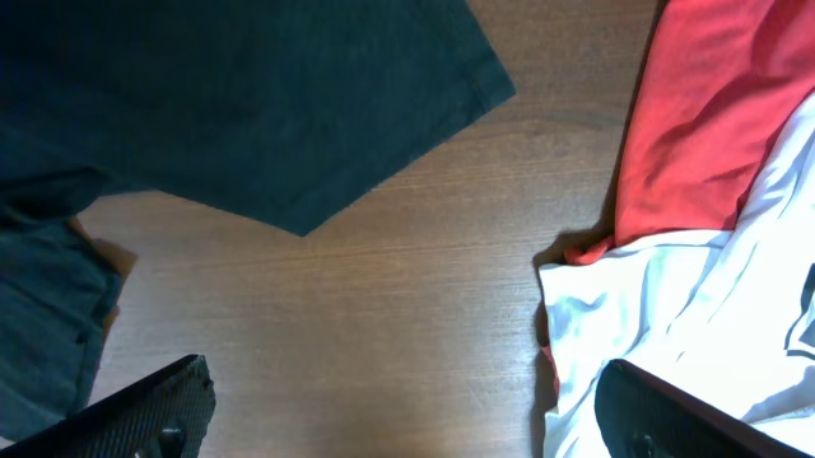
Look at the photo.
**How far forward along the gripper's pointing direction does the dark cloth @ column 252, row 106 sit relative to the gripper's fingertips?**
21.3 centimeters

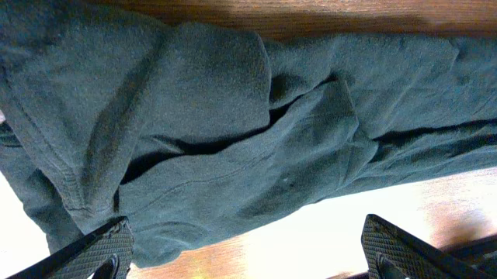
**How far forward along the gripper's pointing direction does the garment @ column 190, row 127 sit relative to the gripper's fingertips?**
6.8 centimeters

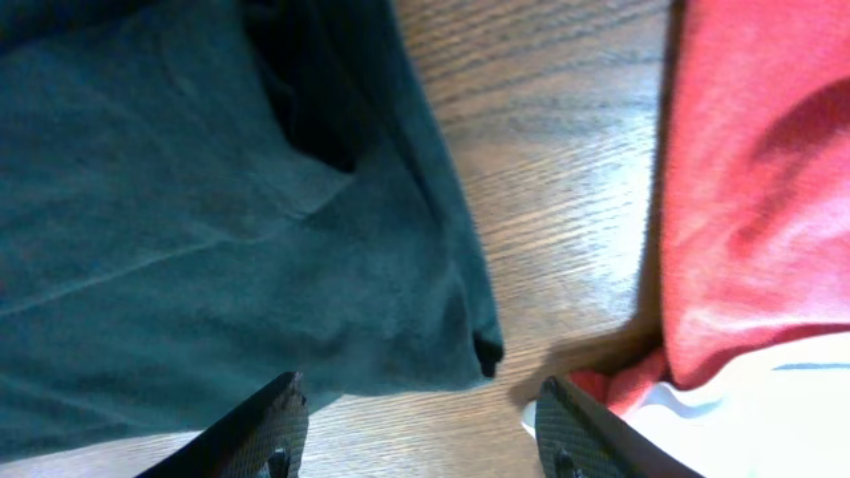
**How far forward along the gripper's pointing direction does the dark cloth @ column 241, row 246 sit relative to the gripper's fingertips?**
4.2 centimeters

